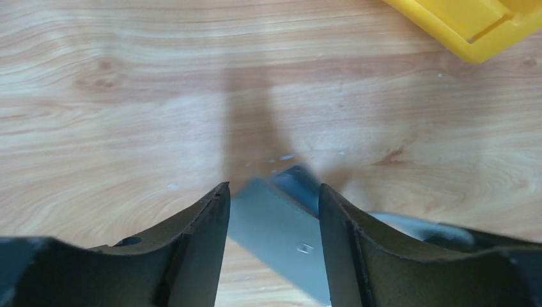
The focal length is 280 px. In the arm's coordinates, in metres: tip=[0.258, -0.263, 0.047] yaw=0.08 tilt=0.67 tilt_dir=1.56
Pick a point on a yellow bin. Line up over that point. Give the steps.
Yellow bin: at (477, 27)
Going straight down, the gripper lands at: (269, 168)
Offset right in the picture ≈ 0.102 m
Offset up in the picture ≈ 0.085 m
Picture right, in the arm's axes = (cos(yaw), sin(yaw)) = (cos(0.08), sin(0.08)) = (0.997, 0.080)
Picture up, in the arm's axes = (-sin(yaw), cos(yaw)) = (-0.080, 0.997)
Move = offset right × picture right + offset up × picture up = 0.102 × (0.997, 0.080) + 0.085 × (-0.080, 0.997) = (0.095, 0.093) m
Goal = tip + move = (0.258, -0.263) + (0.095, 0.093) = (0.353, -0.170) m
Length of the move = √(0.095² + 0.093²) = 0.133 m
Lined up already (within 0.02 m)? 0.133 ≥ 0.02, so no
